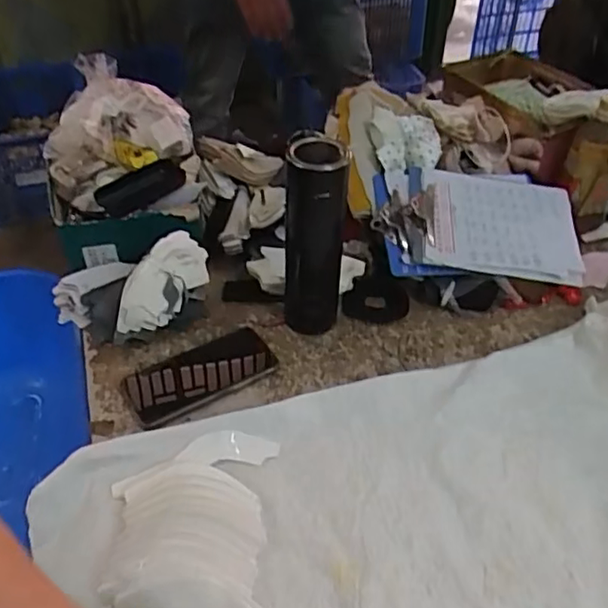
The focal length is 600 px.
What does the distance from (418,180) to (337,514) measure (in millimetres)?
459

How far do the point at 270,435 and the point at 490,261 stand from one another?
0.363 m

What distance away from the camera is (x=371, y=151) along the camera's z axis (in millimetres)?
841

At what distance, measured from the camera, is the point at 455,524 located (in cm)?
54.3

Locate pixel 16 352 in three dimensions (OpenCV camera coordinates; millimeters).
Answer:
(-446, 75, 932)

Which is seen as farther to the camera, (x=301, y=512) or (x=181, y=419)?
(x=181, y=419)

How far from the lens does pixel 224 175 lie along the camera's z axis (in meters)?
0.858

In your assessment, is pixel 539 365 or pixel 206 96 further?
pixel 206 96

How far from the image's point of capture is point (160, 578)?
1.567 feet

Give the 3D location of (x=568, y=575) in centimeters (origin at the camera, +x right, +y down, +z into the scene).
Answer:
(22.4, 23.0, 50.9)

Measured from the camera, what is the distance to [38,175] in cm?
192.7

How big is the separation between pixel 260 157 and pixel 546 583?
0.659 m

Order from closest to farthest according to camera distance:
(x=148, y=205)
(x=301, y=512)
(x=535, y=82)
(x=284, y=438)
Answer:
(x=301, y=512)
(x=284, y=438)
(x=148, y=205)
(x=535, y=82)

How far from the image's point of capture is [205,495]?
0.530 metres

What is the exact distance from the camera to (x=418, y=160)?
32.76 inches

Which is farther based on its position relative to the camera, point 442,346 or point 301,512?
point 442,346

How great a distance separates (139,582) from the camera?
481 millimetres

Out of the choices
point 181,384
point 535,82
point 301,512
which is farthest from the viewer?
point 535,82

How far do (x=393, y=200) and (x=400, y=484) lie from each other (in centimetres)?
37.3

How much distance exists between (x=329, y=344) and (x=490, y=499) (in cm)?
24.7

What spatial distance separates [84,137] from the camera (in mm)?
801

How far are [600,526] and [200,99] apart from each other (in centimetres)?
151.2

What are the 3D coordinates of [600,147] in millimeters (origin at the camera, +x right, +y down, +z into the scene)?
(388, -205, 792)
